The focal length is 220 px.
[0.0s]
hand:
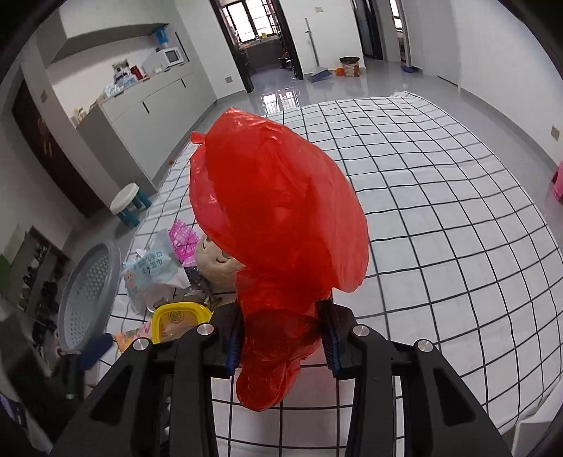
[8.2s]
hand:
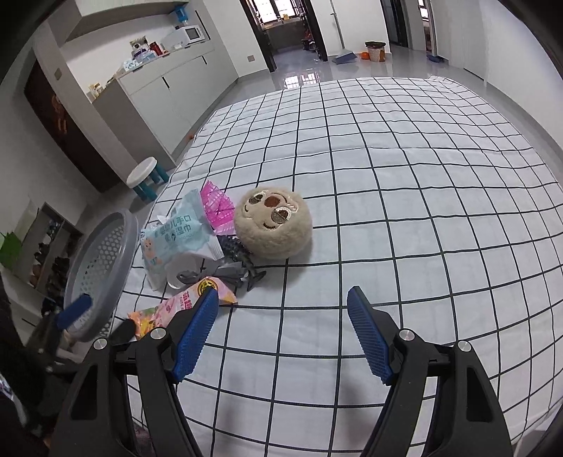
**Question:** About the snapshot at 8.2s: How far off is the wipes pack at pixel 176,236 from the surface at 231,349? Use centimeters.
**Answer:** I get 11.5 centimeters.

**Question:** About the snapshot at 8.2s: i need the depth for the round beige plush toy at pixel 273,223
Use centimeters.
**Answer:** 17.1 centimeters from the camera.

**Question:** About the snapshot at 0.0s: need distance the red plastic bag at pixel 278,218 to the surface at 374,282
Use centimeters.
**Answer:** I'd say 15.2 centimeters.

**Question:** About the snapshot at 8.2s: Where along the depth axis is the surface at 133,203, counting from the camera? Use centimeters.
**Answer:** Roughly 135.3 centimeters.

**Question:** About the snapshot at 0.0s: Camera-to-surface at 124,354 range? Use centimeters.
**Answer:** 5.4 centimeters or so.

